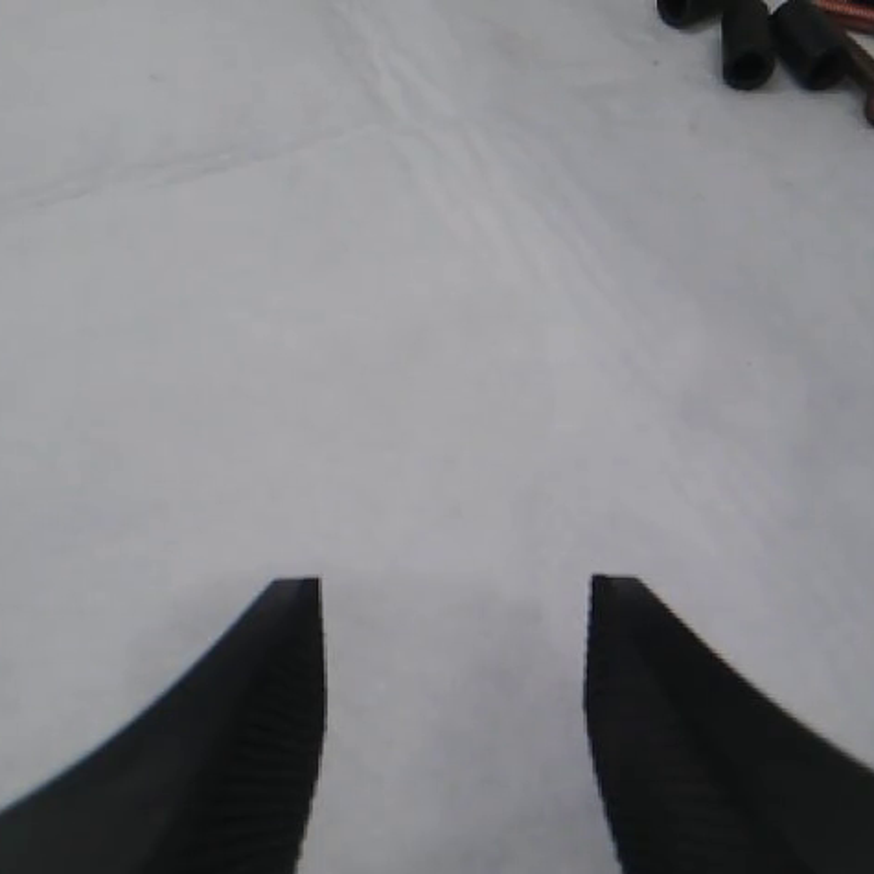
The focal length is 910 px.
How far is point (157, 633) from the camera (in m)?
0.204
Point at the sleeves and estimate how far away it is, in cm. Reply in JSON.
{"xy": [751, 37], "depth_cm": 33.3}
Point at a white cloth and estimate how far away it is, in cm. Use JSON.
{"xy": [409, 332], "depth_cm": 26.0}
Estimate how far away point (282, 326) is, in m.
0.260
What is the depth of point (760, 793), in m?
0.070
